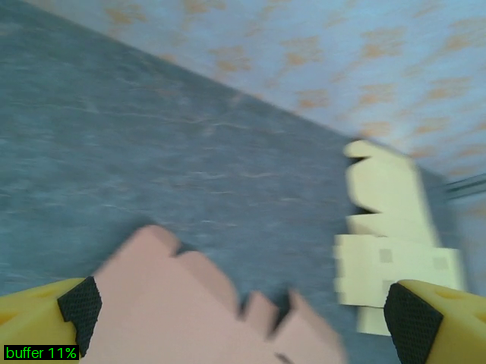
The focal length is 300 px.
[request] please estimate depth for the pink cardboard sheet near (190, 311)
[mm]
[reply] approximately 291 millimeters
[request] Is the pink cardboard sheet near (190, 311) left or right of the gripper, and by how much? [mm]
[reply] left: 51 millimeters
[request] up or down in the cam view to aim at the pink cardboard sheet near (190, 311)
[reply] down
